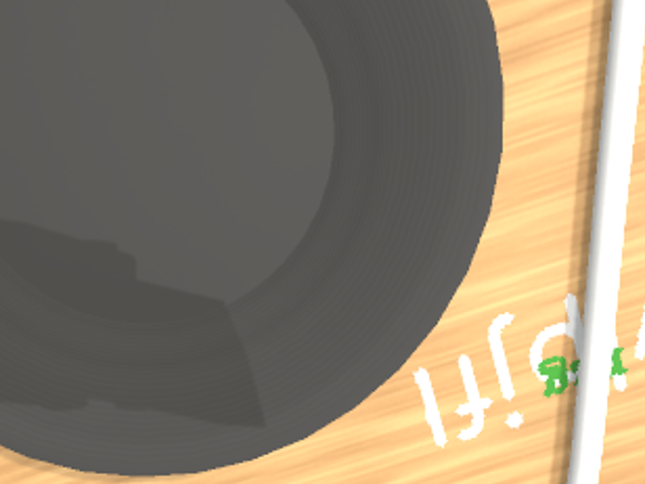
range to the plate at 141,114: 21.2 centimeters.
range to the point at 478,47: 20.8 centimeters.
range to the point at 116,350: 21.8 centimeters.
